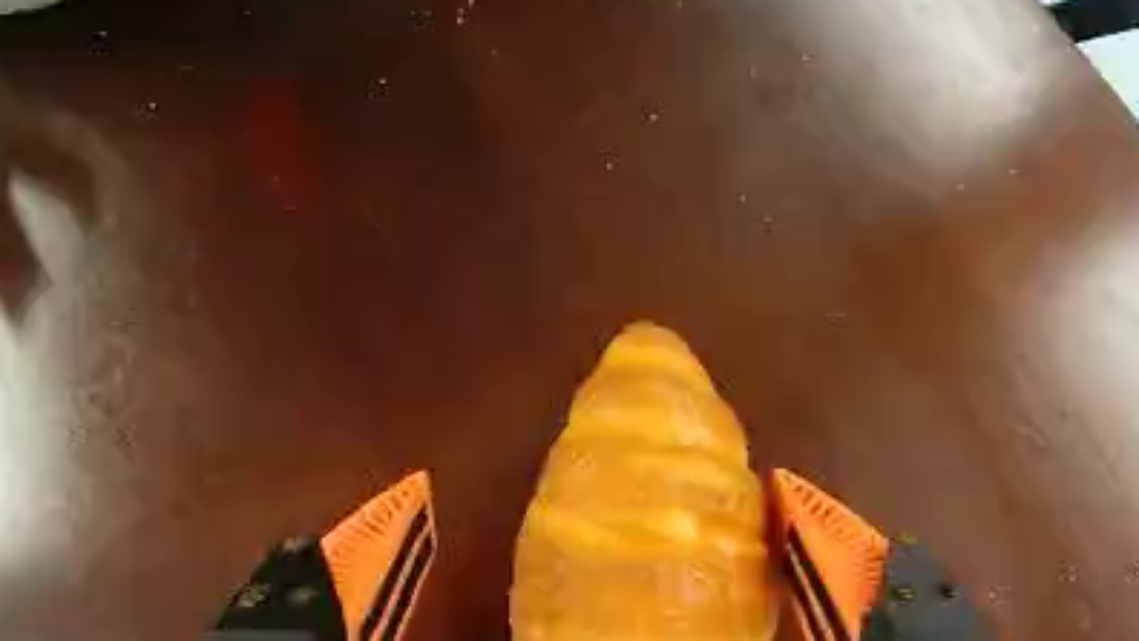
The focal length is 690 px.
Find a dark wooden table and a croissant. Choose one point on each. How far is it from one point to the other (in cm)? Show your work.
Dark wooden table: pixel (1005, 386), depth ≈ 20.2 cm
Croissant: pixel (642, 610), depth ≈ 15.6 cm
Difference in the image plane ≈ 12.1 cm
Depth difference = 20.2 - 15.6 = 4.6 cm
Straight-line distance = sqrt(difference in the image plane^2 + depth difference^2) = sqrt(12.1^2 + 4.6^2) = 12.9 cm
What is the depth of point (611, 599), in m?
0.157
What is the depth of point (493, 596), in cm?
20.3
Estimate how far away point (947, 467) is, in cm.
19.8
